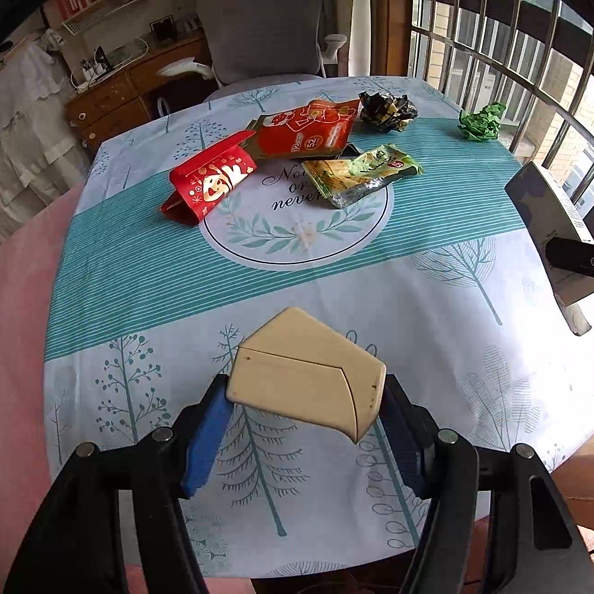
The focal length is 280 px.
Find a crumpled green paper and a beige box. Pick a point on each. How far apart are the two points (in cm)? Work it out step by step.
Crumpled green paper: pixel (479, 124), depth: about 26.2 cm
Beige box: pixel (302, 379), depth: about 10.0 cm
Difference across the image: about 36.8 cm
Depth difference = 26.2 - 10.0 = 16.2 cm
Straight-line distance = sqrt(difference across the image^2 + depth difference^2) = sqrt(36.8^2 + 16.2^2) = 40.2 cm
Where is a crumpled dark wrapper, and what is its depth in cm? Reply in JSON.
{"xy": [386, 111], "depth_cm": 26.0}
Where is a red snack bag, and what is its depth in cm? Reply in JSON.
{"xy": [307, 133], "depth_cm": 25.5}
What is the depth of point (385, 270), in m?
0.22
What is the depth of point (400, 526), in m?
0.14
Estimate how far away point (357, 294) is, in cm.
21.5
